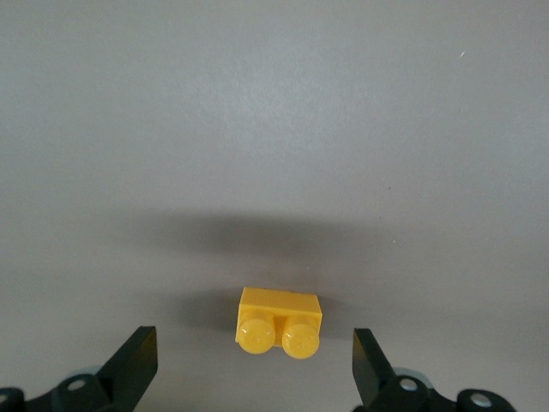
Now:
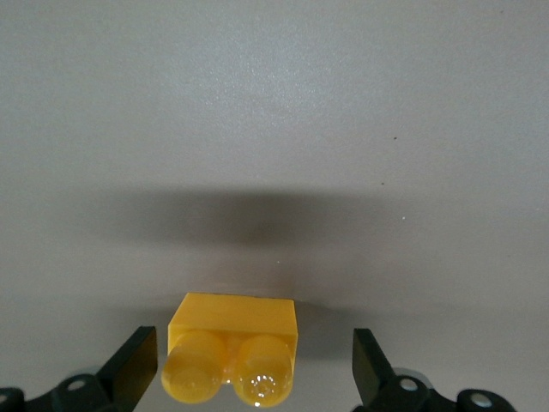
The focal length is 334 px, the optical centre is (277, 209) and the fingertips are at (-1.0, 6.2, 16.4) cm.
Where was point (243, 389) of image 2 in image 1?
[288, 345]
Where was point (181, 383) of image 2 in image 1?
[250, 339]
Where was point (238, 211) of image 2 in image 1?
[276, 232]
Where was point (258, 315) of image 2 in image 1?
[295, 303]
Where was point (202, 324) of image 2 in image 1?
[259, 306]
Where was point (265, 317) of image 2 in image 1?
[299, 304]
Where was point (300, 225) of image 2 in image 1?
[321, 243]
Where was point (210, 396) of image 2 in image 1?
[267, 349]
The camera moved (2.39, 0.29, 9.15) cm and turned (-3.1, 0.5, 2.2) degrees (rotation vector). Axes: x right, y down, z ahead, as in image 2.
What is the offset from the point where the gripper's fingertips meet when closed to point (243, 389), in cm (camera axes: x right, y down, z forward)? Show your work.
Same point in image 1: (288, 345)
Lens distortion: small
With the camera's turn undone = (288, 345) rotated by (3.1, -0.5, -2.2) degrees = (290, 324)
Parallax in y = 324 - 389 = -65 px
Pixels from centre = 324 - 209 = 115 px
Depth = (focal length * move down - pixels from centre * move ahead) / parallax = (334 * 0.29 - 115 * 9.15) / (-65) = (96.86 - 1052.25) / (-65) = -955.39 / (-65) = 14.7 cm
Right of the camera = (x - centre x) * depth / focal length = (243 - 277) * 14.7 / 334 = -1.5 cm
Down from the camera = (y - centre y) * depth / focal length = (389 - 209) * 14.7 / 334 = 7.9 cm
Offset = (right, down, depth) - fingertips = (-1.5, 7.9, 14.7) - (-1.0, 6.2, 16.4) = (-0.5, 1.7, -1.7) cm
Between the fingers? maybe
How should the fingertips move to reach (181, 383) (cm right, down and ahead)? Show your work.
Same point in image 1: (250, 339)
Lens distortion: small
With the camera's turn undone = (250, 339) rotated by (3.1, -0.5, -2.2) degrees = (252, 320)
Parallax in x = 252 - 181 = 71 px
Pixels from centre = 252 - 277 = -25 px
Depth = (focal length * move right - pixels from centre * move ahead) / parallax = (334 * 2.39 - (-25) * 9.15) / 71 = (798.26 - (-228.75)) / 71 = 1027.01 / 71 = 14.5 cm
Right of the camera = (x - centre x) * depth / focal length = (181 - 277) * 14.5 / 334 = -4.2 cm
Down from the camera = (y - centre y) * depth / focal length = (383 - 209) * 14.5 / 334 = 7.6 cm
Offset = (right, down, depth) - fingertips = (-4.2, 7.6, 14.5) - (-1.0, 6.2, 16.4) = (-3.2, 1.4, -1.9) cm
Between the fingers? maybe
